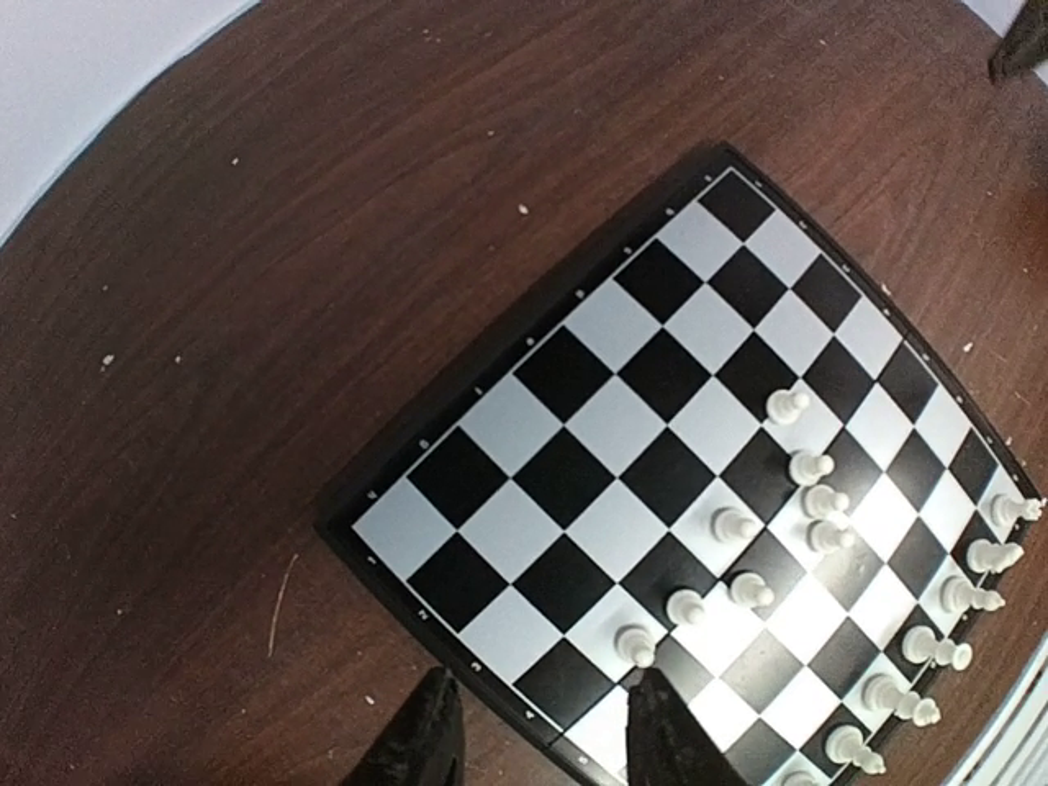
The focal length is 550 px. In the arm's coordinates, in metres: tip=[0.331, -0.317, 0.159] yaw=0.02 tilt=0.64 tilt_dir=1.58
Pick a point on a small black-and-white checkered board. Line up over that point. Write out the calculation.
Small black-and-white checkered board: pixel (541, 523)
Going straight down, the gripper lands at: (541, 603)
Offset right in the picture ≈ 0.000 m
Offset up in the picture ≈ 0.034 m
Picture right, in the arm's axes = (cos(yaw), sin(yaw)) = (cos(0.02), sin(0.02)) = (1.000, 0.020)
Picture up, in the arm's axes = (-sin(yaw), cos(yaw)) = (-0.020, 1.000)
Move = offset right × picture right + offset up × picture up = 0.000 × (1.000, 0.020) + 0.034 × (-0.020, 1.000) = (-0.001, 0.034) m
Target = tip + move = (0.331, -0.317) + (-0.001, 0.034) = (0.330, -0.283) m
Length of the move = √((-0.001)² + 0.034²) = 0.034 m
Lined up before moving (within 0.02 m)? 0.034 ≥ 0.02, so no
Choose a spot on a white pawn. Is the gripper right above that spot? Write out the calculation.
White pawn: pixel (922, 647)
Going straight down, the gripper lands at: (541, 603)
Offset right in the picture ≈ 0.185 m
Offset up in the picture ≈ -0.035 m
Picture right, in the arm's axes = (cos(yaw), sin(yaw)) = (cos(0.02), sin(0.02)) = (1.000, 0.020)
Picture up, in the arm's axes = (-sin(yaw), cos(yaw)) = (-0.020, 1.000)
Move = offset right × picture right + offset up × picture up = 0.185 × (1.000, 0.020) + (-0.035) × (-0.020, 1.000) = (0.186, -0.031) m
Target = tip + move = (0.331, -0.317) + (0.186, -0.031) = (0.517, -0.348) m
Length of the move = √(0.186² + (-0.031)²) = 0.189 m
Lined up (within 0.02 m)? 0.189 ≥ 0.02, so no
